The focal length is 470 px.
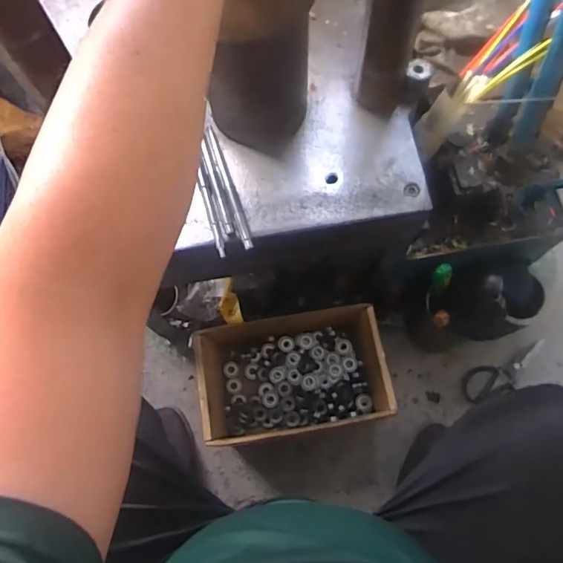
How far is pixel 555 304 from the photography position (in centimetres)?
98.7

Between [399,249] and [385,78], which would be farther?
[399,249]

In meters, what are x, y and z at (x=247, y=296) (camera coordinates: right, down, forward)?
(-0.066, 0.030, 0.924)

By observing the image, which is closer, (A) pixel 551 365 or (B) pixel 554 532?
(B) pixel 554 532

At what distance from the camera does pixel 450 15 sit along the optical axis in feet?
2.384

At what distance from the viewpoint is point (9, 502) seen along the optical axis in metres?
0.204

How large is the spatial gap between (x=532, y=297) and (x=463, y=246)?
0.167 meters

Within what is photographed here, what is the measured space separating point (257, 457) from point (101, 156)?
2.569 feet

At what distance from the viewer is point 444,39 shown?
74.6cm

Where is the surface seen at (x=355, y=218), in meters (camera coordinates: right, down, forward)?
(0.093, -0.079, 0.595)

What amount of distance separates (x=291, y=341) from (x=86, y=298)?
0.718 m

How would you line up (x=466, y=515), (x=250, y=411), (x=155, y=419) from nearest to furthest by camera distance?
(x=466, y=515), (x=155, y=419), (x=250, y=411)

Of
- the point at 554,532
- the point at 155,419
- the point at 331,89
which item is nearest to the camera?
the point at 554,532

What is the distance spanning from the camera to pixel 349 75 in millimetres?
664

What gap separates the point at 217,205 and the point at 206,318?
0.375 m

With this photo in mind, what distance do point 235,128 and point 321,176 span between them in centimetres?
12.7

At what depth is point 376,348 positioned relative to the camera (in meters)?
0.770

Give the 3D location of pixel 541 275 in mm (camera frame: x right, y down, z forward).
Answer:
(556, -13, 1012)

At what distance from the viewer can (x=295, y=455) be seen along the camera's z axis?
3.002ft

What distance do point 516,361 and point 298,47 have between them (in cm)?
73.8

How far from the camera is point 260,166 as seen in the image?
621 mm

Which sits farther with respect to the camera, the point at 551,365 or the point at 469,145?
the point at 551,365

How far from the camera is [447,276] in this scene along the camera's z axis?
2.583 ft
